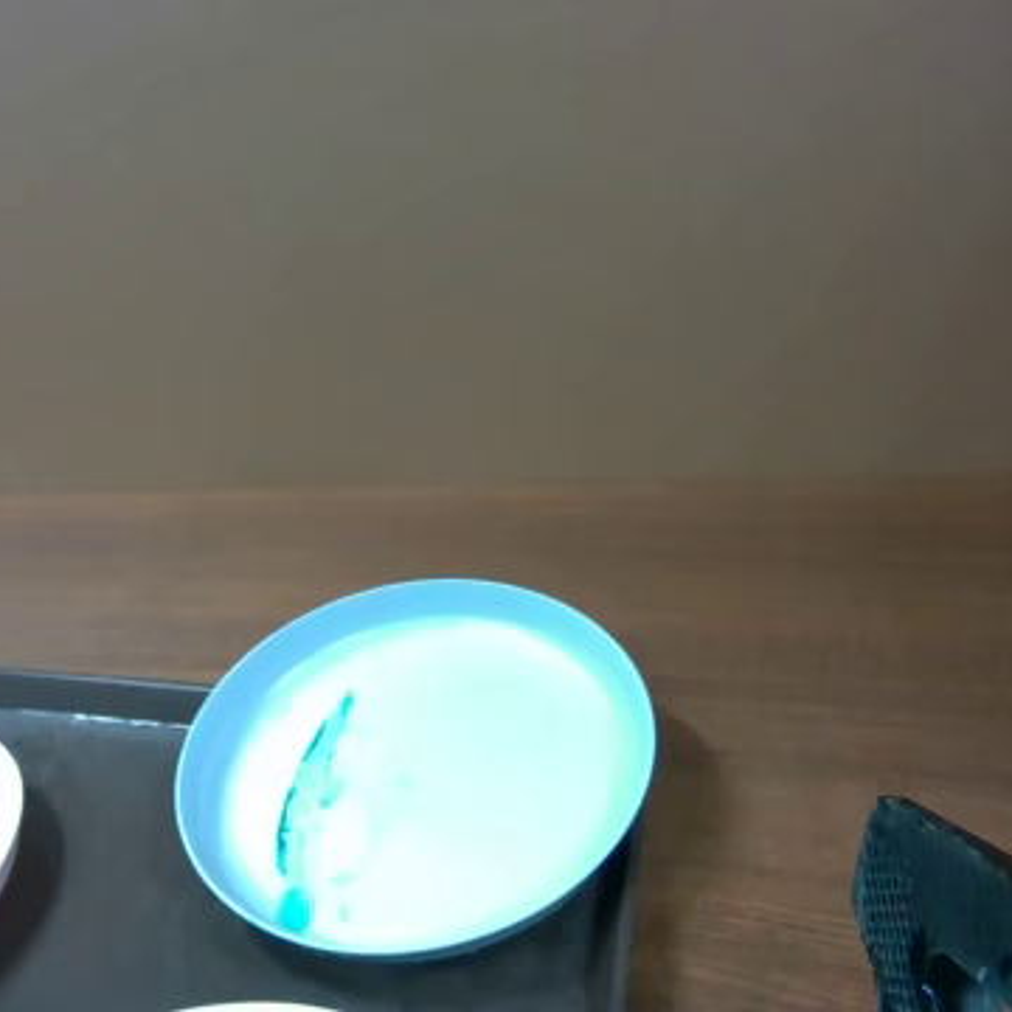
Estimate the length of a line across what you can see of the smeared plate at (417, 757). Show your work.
Actual size ≈ 17.9 cm
Opposite edges: (185, 847), (644, 694)
Apparent size = √((644 - 185)² + (847 - 694)²) = 484 px
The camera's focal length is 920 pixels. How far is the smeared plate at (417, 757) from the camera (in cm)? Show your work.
Distance from the camera = focal length × actual size / apparent size = 920 × 17.9 / 484 = 34.0 cm
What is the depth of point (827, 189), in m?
0.509
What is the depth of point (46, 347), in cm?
66.2
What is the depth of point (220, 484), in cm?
68.3
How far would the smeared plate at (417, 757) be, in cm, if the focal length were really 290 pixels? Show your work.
Distance from the camera = focal length × actual size / apparent size = 290 × 17.9 / 484 = 10.7 cm
